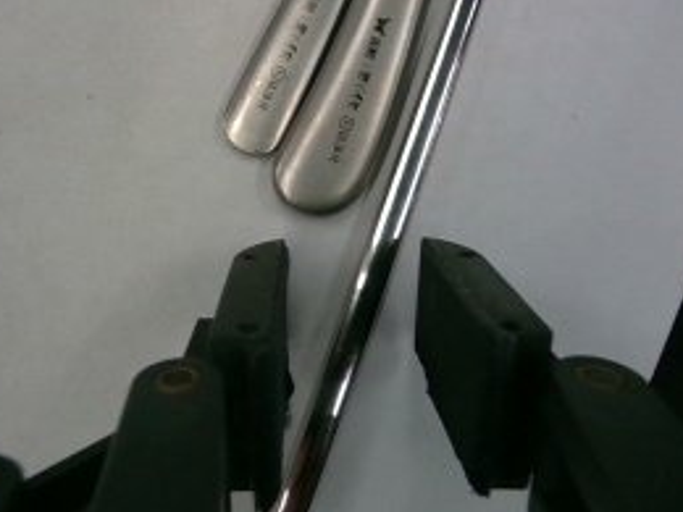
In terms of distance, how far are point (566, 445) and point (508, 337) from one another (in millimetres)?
14

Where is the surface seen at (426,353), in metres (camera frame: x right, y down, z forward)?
(0.015, 0.017, 0.101)

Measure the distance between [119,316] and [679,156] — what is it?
0.403 feet

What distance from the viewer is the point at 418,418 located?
0.395 ft

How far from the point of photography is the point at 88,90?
4.36 inches

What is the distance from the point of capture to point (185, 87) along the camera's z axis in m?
0.113

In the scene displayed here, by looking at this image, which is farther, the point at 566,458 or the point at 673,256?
the point at 673,256

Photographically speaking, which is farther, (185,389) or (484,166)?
(484,166)

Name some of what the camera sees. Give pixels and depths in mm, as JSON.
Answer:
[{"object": "metal cutlery", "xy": [329, 101], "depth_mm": 115}, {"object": "shiny chopstick", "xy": [382, 248], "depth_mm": 118}]

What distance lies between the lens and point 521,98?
0.122 meters

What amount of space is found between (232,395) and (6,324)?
0.066 m

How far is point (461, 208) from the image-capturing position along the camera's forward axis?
0.396ft

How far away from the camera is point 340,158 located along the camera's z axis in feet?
0.377

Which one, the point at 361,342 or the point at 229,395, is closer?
the point at 229,395

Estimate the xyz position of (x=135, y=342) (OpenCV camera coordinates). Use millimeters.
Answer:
(-42, 17, 113)

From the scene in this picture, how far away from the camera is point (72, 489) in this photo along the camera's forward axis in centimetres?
6.2

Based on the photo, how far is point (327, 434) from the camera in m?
0.117

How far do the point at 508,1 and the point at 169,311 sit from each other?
9.6 centimetres
